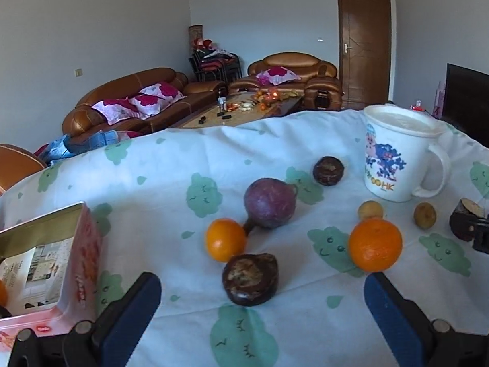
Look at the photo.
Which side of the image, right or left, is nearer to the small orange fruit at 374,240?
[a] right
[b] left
a
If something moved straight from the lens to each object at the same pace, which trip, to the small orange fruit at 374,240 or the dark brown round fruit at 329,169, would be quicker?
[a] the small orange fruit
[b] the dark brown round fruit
a
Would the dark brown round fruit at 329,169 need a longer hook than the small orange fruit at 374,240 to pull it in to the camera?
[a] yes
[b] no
a
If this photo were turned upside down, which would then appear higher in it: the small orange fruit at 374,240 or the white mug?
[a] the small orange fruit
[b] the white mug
a
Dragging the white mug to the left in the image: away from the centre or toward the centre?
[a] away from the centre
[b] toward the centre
b
